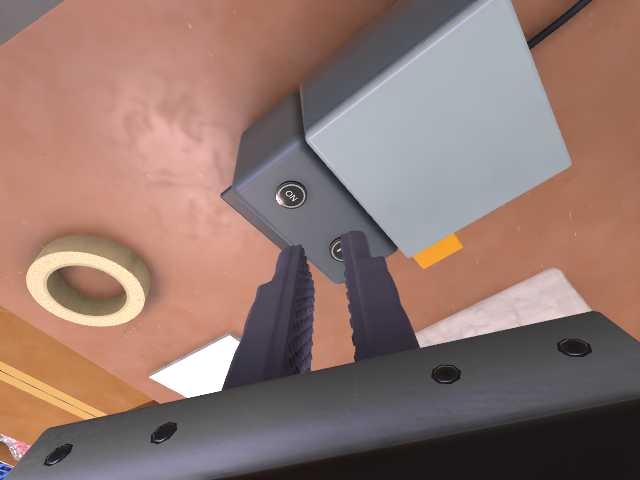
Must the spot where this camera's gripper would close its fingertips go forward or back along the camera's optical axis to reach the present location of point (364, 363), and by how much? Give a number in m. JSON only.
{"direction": "back", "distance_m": 0.113}

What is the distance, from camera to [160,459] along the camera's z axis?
0.209 ft

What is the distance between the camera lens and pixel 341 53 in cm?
28.9

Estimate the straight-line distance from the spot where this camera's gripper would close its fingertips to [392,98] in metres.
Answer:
0.104

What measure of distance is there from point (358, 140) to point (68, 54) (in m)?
0.229

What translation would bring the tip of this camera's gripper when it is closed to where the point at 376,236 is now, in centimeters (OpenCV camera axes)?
(4.0, -1.3, 11.3)

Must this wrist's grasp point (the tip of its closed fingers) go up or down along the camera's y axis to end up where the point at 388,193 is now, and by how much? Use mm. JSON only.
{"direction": "up", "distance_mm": 41}

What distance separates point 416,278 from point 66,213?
0.378 metres

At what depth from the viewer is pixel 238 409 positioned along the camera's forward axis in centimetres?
7.0

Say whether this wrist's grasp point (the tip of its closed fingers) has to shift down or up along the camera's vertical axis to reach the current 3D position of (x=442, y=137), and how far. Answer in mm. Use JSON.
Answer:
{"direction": "up", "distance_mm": 73}

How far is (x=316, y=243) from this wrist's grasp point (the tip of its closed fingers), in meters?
0.113

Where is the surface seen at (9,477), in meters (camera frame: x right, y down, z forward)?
(-0.055, 0.042, 0.069)

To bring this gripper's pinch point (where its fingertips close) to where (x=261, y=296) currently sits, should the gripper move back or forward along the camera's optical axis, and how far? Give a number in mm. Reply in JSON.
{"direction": "back", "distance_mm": 47}

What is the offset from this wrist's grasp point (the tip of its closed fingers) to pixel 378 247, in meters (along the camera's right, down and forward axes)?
(0.042, -0.004, 0.120)

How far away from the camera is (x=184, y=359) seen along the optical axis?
20.65 inches

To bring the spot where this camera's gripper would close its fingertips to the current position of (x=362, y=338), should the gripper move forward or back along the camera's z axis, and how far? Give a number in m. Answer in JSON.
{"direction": "back", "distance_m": 0.086}

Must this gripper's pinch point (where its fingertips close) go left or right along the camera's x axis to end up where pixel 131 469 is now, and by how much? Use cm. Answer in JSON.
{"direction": "left", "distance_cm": 3.4}

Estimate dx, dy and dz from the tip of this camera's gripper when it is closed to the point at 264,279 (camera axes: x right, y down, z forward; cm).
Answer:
(-6.7, 3.5, 26.5)

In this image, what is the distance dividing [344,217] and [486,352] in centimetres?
22.1

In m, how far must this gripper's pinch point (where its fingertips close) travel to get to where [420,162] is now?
0.106
